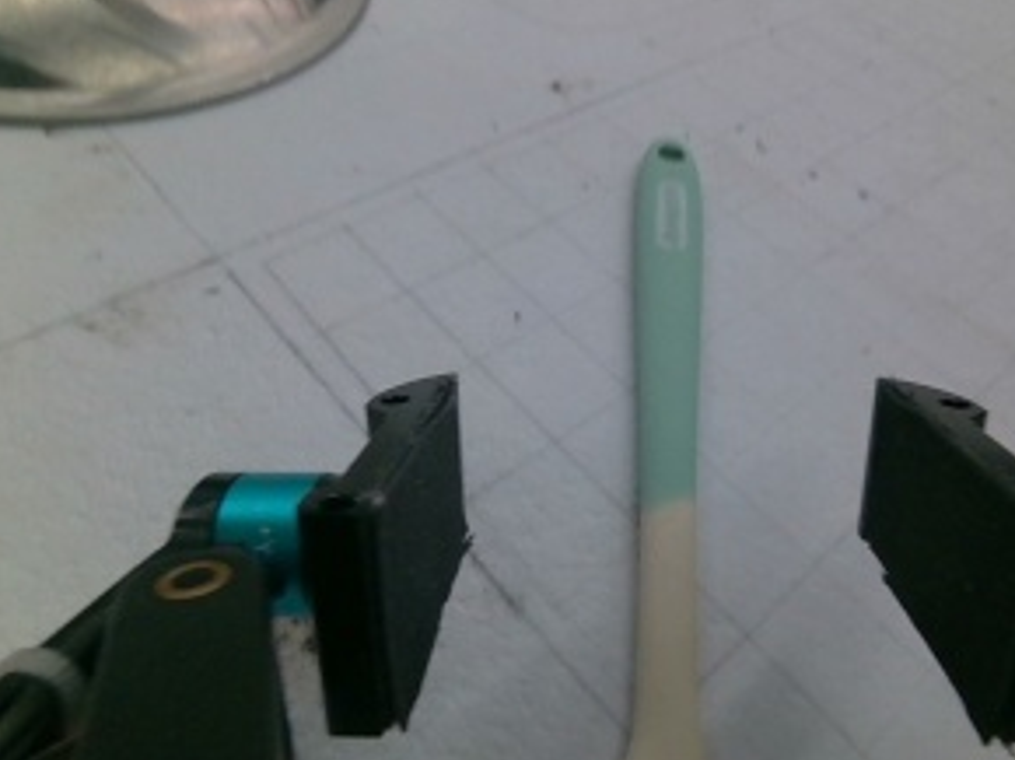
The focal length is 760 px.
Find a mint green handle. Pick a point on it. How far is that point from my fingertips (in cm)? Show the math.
Where the fingertips would meet: at (656, 445), depth ≈ 11.4 cm
Mint green handle: at (670, 211), depth ≈ 18.3 cm
Ahead = object depth − fingertip depth = 18.3 − 11.4 = 6.9 cm
Right of the fingertips ≈ 0.9 cm
Down from the fingertips ≈ -5.2 cm
Total distance = √(ahead² + right² + down²) = √(6.9² + 0.9² + (-5.2)²) = 8.7 cm
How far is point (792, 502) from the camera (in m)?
0.143
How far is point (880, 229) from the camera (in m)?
0.197
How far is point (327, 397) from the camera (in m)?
0.144
